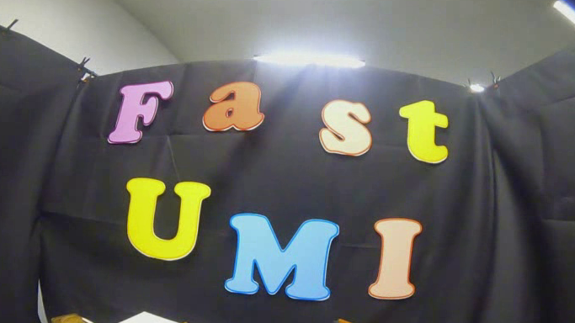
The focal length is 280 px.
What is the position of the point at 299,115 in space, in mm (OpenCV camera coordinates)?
(45, -193, 981)

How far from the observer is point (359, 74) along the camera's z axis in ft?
3.516

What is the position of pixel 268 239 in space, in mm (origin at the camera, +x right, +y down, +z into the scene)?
(-58, 272, 801)

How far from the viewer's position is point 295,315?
70.5 cm

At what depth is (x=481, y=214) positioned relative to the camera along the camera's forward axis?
789mm

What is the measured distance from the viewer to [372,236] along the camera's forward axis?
802 millimetres

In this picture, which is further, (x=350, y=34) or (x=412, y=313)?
(x=350, y=34)

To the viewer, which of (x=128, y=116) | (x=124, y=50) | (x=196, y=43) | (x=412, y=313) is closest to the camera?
(x=412, y=313)

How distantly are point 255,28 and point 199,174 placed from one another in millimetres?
2312

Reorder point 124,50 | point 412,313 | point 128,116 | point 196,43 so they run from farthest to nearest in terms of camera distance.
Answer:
point 196,43 → point 124,50 → point 128,116 → point 412,313

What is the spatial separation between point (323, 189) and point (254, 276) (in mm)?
385

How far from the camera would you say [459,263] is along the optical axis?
748 mm

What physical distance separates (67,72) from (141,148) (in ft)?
2.592

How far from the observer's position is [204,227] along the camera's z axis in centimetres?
82.2

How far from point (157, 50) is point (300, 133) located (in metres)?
2.618

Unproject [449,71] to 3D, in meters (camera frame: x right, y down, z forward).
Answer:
(1.774, -1.227, 2.424)

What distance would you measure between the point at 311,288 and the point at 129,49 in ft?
9.360

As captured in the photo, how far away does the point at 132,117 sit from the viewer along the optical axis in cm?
100.7

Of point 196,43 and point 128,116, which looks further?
point 196,43

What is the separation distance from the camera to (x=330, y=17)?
223.0 centimetres

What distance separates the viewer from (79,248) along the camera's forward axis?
0.800 metres

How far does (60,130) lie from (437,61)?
10.464ft

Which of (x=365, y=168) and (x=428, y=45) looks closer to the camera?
(x=365, y=168)
